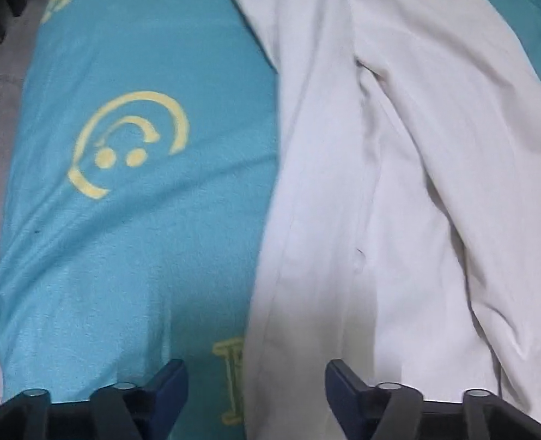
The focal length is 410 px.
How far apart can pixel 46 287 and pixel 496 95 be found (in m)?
0.327

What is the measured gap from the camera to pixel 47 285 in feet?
0.660

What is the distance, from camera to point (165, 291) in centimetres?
20.3

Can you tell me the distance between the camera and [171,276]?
206mm

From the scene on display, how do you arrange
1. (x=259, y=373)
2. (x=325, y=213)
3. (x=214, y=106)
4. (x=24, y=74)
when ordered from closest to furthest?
(x=259, y=373) → (x=325, y=213) → (x=214, y=106) → (x=24, y=74)

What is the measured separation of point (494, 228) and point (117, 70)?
0.865 feet

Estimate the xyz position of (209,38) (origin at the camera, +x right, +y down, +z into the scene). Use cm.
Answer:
(-4.2, -13.0, 26.8)

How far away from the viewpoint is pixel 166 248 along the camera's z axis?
8.29 inches

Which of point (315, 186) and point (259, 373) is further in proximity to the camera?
point (315, 186)

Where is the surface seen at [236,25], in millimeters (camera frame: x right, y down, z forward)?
(-24, -144, 275)

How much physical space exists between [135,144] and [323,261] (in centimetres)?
12.9

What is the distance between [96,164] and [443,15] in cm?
28.0

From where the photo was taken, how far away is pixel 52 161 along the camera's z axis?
0.748ft

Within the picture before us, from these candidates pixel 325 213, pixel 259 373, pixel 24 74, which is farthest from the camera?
pixel 24 74

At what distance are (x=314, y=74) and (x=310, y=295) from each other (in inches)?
4.96

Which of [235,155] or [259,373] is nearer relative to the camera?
[259,373]

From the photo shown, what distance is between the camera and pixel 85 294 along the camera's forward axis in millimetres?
200

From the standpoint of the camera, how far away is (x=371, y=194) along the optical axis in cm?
22.3

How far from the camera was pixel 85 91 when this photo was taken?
0.246 metres

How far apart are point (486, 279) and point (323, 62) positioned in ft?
0.510

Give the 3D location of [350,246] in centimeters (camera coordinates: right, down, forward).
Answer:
(4.2, 1.4, 21.1)

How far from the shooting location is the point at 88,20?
27.4 cm

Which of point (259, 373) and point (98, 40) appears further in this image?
point (98, 40)
